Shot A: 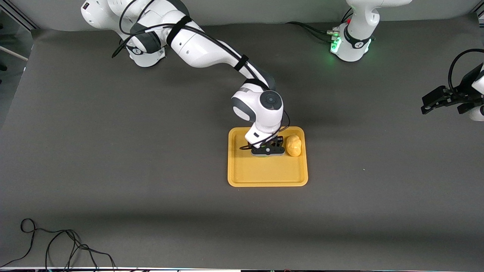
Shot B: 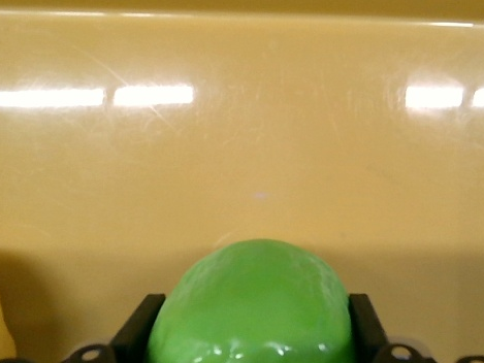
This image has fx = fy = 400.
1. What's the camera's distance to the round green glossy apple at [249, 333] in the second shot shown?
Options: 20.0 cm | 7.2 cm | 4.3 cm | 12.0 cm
12.0 cm
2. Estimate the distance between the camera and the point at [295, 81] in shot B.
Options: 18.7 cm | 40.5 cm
18.7 cm
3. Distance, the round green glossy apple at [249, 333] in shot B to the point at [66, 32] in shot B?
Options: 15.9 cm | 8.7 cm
15.9 cm
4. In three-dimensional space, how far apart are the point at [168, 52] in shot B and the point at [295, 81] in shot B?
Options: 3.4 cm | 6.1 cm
6.1 cm
